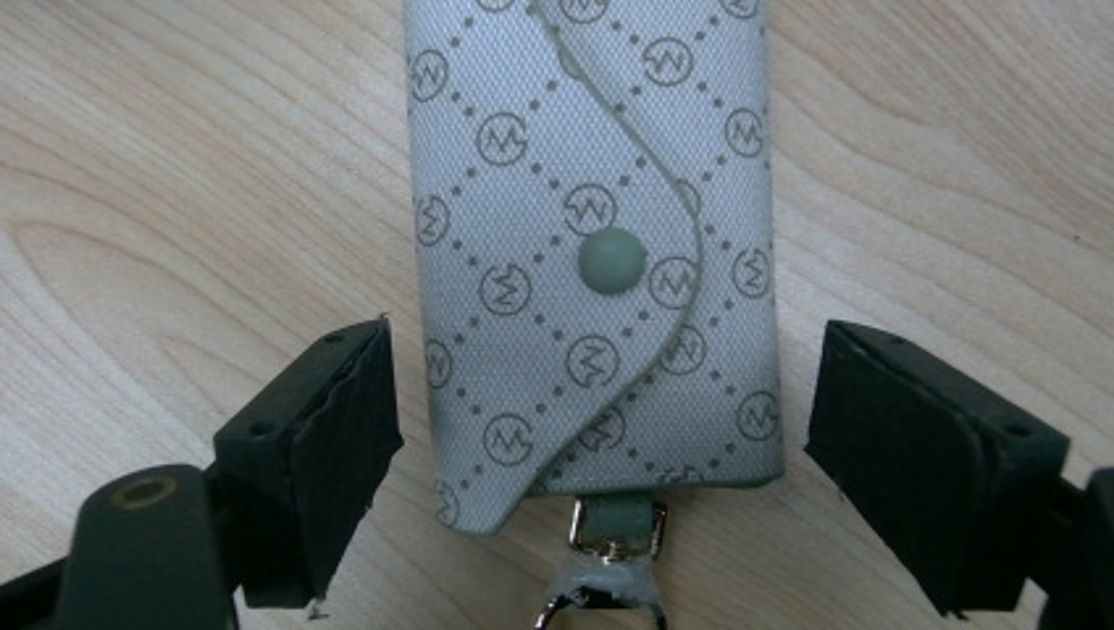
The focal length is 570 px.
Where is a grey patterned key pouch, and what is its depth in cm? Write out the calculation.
Pixel: (589, 132)
Endpoints: (421, 267), (770, 253)
Span in the image = sqrt((770 - 421)^2 + (267 - 253)^2) = 349 px
Actual span: about 6.0 cm
Distance = focal length * actual span / span in the image = 570 * 6.0 / 349 = 9.8 cm
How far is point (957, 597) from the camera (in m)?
0.064
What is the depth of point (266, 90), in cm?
11.7
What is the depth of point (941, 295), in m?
0.115
